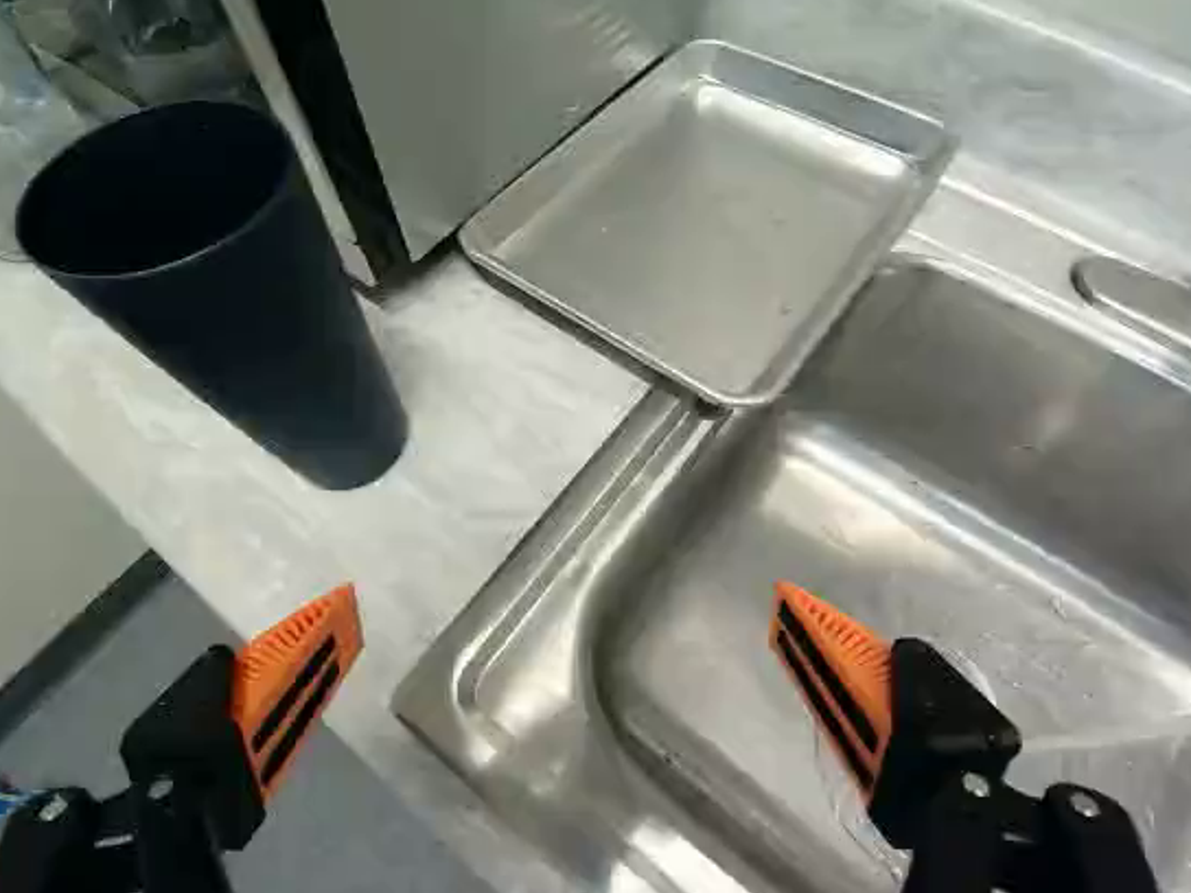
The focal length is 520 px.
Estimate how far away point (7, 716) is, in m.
0.973
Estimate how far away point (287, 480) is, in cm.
30.2
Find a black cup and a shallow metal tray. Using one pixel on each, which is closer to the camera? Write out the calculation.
Black cup: at (174, 219), depth ≈ 20.6 cm
Shallow metal tray: at (719, 213), depth ≈ 39.1 cm
Compare the depths: 20.6 < 39.1
Answer: black cup
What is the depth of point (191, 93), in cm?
35.8
